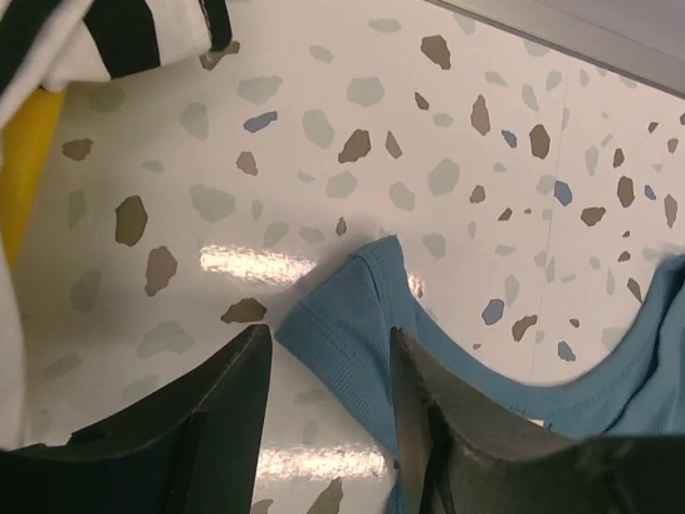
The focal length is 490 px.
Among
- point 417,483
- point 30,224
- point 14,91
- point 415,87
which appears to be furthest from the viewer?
point 415,87

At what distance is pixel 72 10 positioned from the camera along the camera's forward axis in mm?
132

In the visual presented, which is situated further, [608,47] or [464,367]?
[608,47]

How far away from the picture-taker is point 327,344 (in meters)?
0.210

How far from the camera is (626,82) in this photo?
0.959 feet

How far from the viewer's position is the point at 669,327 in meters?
0.302

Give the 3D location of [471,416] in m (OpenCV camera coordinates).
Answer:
(0.022, 0.027, 0.081)

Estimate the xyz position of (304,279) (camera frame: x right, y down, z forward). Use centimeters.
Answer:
(-1.7, 1.0, 22.7)

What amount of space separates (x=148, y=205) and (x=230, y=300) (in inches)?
2.07

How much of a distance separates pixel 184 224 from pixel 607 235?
239 millimetres

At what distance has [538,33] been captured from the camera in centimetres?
27.2

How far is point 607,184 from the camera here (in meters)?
0.287

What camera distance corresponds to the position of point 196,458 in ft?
0.242

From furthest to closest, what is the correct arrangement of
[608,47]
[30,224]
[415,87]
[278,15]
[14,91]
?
[608,47]
[415,87]
[278,15]
[30,224]
[14,91]

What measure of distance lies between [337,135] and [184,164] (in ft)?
0.233

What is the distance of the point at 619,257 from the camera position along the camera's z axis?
11.45 inches

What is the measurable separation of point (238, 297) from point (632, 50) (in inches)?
11.01

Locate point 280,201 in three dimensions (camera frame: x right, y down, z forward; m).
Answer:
(-0.028, -0.025, 0.223)

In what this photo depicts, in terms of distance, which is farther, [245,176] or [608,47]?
[608,47]

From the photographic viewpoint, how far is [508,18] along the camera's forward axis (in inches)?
10.44

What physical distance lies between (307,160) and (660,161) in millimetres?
231

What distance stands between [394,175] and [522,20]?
12.1cm

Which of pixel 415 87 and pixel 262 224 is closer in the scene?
pixel 262 224
